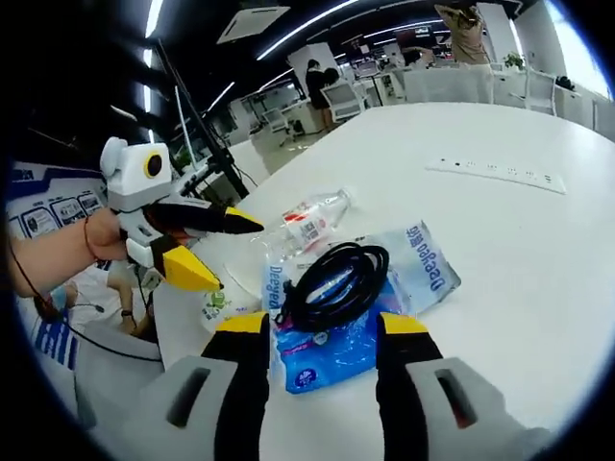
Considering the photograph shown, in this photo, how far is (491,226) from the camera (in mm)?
187

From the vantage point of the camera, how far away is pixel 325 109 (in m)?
3.034

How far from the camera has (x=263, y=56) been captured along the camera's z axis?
3642mm

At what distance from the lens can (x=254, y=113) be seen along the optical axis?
14.442 ft

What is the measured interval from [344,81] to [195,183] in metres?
2.676

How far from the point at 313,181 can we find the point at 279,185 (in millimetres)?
113

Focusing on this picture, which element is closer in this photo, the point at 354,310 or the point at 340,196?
the point at 354,310

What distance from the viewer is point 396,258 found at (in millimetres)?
214

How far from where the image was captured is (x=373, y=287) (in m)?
0.151

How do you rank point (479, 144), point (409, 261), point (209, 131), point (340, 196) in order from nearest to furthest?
point (409, 261) < point (340, 196) < point (479, 144) < point (209, 131)

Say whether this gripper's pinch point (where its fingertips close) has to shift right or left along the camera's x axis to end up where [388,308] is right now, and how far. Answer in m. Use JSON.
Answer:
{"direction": "right", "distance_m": 0.050}

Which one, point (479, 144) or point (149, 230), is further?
point (479, 144)

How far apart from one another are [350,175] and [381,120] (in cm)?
41.3

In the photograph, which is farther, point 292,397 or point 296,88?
point 296,88

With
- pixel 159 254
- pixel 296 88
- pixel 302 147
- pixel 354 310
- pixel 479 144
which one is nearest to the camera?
pixel 159 254

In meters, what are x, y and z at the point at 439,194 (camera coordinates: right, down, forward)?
(0.186, -0.046, 0.269)

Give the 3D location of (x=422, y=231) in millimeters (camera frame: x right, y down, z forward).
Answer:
(120, 9, 212)

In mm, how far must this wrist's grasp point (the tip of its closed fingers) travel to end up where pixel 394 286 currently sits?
61

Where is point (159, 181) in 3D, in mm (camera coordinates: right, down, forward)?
(-169, -45, 164)

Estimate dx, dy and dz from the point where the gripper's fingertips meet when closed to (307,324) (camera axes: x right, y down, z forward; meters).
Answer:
(-0.021, 0.030, 0.030)

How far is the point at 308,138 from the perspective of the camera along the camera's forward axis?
382.2 cm

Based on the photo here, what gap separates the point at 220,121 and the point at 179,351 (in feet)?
17.247

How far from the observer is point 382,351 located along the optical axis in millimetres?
74

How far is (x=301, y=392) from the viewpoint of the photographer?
131 mm

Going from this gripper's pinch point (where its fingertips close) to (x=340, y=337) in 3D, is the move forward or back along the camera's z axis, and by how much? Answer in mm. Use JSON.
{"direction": "forward", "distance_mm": 36}

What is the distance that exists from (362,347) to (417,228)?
148mm

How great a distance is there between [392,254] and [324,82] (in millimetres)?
3414
